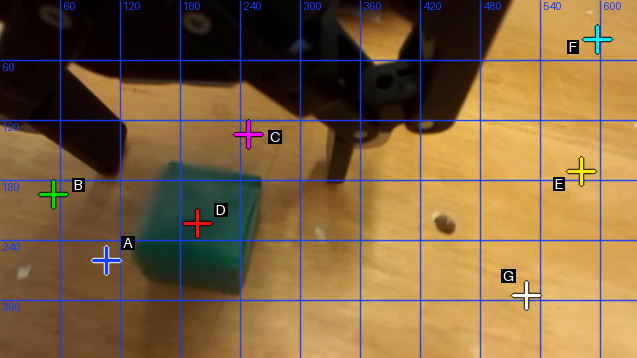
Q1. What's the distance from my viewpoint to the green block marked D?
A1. approx. 11.3 cm

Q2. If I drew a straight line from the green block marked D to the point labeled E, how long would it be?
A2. approx. 17.2 cm

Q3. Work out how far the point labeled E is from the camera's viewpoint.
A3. approx. 17.1 cm

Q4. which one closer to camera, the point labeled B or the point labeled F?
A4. the point labeled B

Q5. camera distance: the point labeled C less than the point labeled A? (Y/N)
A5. N

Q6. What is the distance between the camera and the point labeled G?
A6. approx. 14.0 cm

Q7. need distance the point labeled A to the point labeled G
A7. approx. 15.7 cm

